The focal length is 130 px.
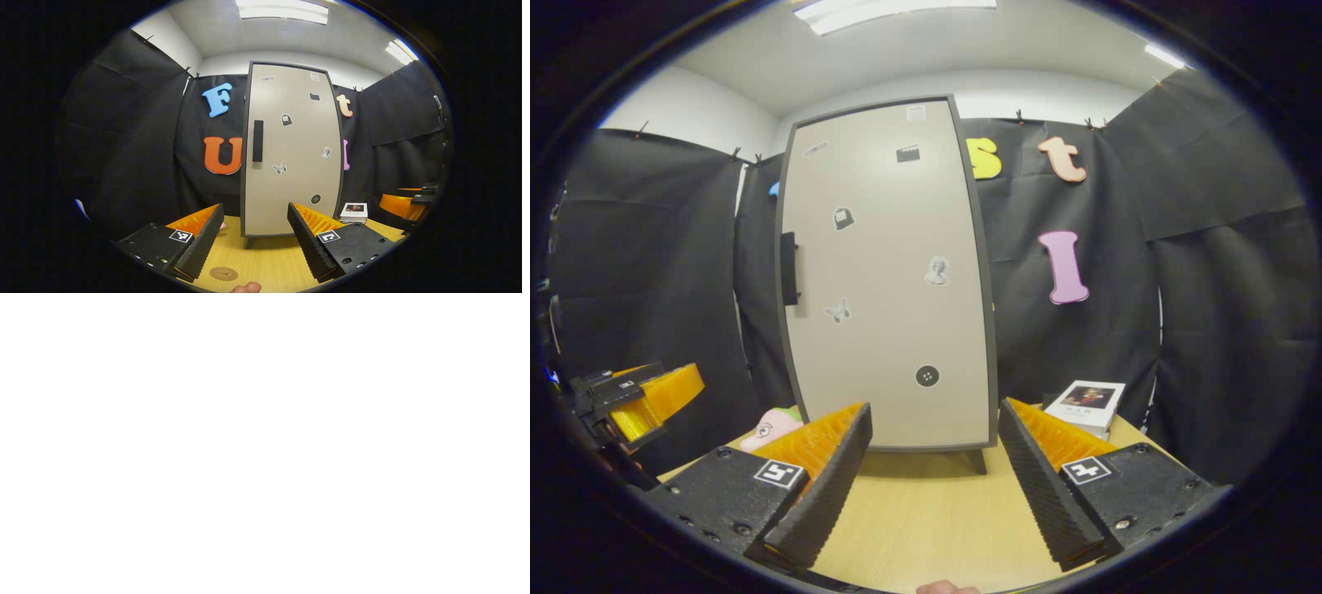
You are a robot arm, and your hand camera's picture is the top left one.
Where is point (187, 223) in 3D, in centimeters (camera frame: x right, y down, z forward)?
(-6.5, 7.8, 8.5)

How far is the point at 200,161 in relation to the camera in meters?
0.85

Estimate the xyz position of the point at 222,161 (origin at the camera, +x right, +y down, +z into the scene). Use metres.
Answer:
(-0.246, 0.101, 0.851)

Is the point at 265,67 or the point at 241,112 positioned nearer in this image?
the point at 265,67

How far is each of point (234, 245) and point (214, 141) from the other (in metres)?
0.74

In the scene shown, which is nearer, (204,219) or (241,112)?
(204,219)

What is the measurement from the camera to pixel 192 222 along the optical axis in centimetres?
8.8

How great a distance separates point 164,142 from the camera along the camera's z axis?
2.380 feet

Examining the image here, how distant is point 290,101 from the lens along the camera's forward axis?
0.45 meters

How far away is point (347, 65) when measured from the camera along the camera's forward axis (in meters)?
1.10

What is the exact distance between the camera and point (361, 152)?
896 millimetres

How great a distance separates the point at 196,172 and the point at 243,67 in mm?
1511

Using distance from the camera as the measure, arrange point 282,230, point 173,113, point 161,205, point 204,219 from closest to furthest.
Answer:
point 204,219 < point 282,230 < point 161,205 < point 173,113

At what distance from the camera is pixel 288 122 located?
0.44 metres

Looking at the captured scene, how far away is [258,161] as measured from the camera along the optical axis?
0.41 m

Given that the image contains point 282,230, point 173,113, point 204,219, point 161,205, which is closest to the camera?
point 204,219

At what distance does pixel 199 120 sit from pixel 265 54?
4.878 feet

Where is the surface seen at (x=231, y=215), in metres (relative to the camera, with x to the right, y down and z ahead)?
(-0.201, 0.550, 0.796)

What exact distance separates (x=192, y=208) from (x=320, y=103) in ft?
3.64

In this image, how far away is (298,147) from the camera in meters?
0.43

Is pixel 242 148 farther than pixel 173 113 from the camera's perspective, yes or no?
No

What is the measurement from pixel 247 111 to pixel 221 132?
1.678 feet

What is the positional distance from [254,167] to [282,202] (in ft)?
0.57
